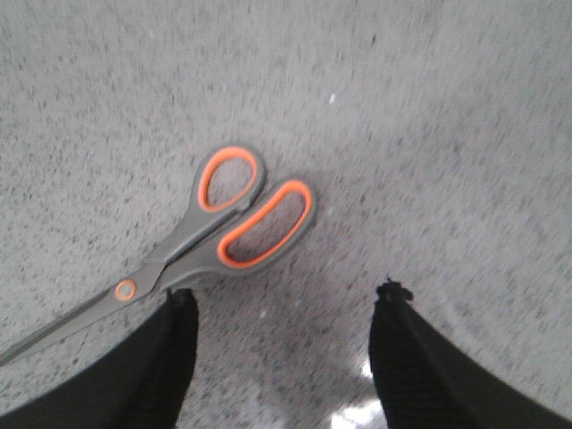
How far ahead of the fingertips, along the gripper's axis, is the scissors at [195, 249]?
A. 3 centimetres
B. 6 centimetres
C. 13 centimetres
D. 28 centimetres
C.
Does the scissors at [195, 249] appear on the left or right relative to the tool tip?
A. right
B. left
B.
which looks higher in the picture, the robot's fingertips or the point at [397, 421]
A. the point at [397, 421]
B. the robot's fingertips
B.
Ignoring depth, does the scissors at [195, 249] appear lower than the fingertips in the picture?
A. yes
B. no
B.
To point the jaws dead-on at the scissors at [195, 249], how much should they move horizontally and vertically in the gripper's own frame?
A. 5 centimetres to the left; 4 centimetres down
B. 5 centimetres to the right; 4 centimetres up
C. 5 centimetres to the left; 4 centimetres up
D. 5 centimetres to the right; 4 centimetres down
A.
